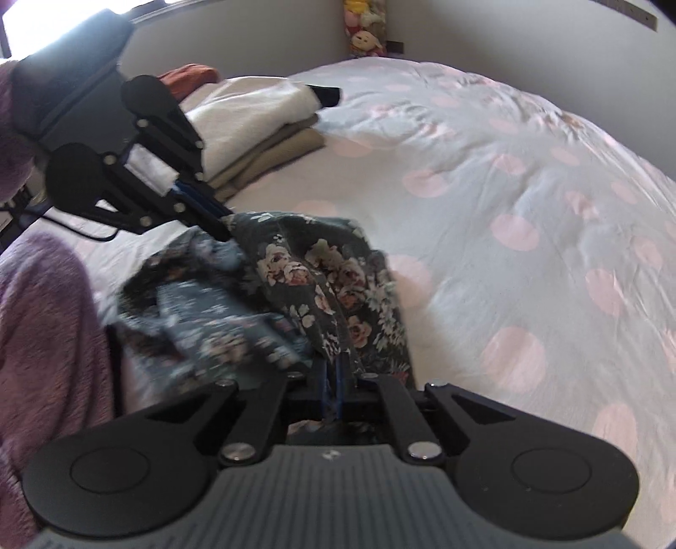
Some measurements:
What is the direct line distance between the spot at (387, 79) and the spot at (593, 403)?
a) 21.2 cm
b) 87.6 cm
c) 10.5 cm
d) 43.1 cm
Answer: b
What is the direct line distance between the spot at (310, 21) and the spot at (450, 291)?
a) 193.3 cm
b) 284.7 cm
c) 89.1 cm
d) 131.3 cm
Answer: a
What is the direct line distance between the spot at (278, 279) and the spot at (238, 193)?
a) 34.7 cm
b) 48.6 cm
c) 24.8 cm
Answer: a
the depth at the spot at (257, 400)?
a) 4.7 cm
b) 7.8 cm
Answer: b
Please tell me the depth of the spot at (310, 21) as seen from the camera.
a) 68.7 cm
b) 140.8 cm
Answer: b
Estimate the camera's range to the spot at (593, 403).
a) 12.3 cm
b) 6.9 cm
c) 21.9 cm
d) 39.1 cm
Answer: c
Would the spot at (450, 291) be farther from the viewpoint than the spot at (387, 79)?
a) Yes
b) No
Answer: b
